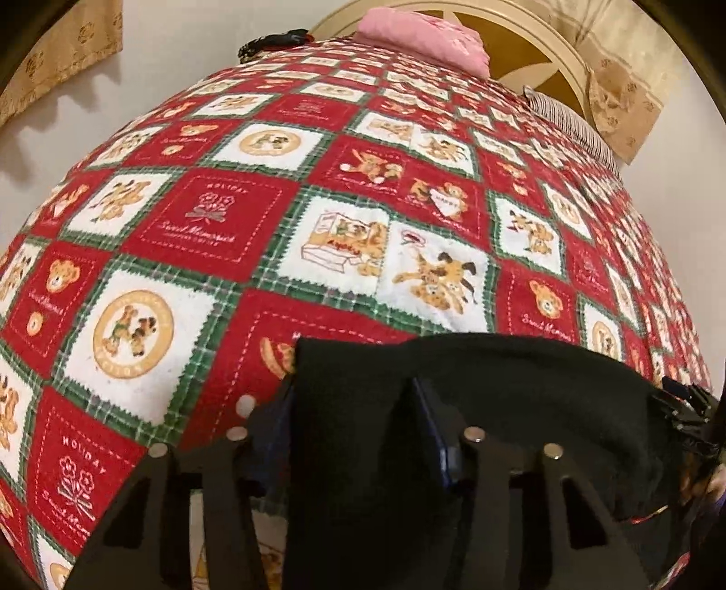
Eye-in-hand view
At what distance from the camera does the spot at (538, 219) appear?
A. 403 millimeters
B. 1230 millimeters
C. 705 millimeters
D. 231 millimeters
D.
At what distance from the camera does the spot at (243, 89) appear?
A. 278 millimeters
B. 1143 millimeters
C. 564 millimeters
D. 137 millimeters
A.
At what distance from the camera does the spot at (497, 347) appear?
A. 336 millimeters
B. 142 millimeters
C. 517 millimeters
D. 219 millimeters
B.
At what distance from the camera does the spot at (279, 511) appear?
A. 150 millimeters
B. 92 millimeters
B.
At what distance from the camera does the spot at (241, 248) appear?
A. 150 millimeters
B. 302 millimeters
A.
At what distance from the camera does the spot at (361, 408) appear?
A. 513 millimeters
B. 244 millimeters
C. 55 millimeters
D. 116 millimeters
D.
